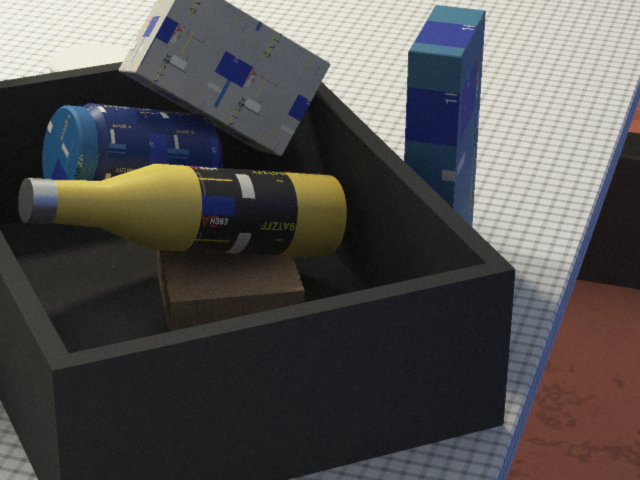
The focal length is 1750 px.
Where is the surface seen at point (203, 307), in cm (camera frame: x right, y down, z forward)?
(-8.1, 4.7, 121.9)

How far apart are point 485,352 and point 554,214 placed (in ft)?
1.039

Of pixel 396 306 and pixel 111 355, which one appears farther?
pixel 396 306

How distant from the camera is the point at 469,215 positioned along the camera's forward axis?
1.344 metres

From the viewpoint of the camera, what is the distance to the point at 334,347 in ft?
3.507

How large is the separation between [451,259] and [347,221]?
0.572 feet

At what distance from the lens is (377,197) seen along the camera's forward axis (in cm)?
124.9

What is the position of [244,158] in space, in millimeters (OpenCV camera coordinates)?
(-62, -67, 1442)

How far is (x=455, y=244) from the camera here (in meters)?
1.142

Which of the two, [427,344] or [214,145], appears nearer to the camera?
[427,344]

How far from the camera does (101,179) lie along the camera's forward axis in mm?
1222

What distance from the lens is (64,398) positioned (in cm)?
100.6

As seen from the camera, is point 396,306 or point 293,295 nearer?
point 396,306

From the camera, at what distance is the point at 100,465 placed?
1039mm

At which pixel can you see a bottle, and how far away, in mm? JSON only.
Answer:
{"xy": [199, 209], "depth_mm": 1199}

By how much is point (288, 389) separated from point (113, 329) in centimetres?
22.2

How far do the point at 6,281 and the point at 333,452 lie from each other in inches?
9.12

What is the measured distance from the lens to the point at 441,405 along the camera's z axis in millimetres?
1127
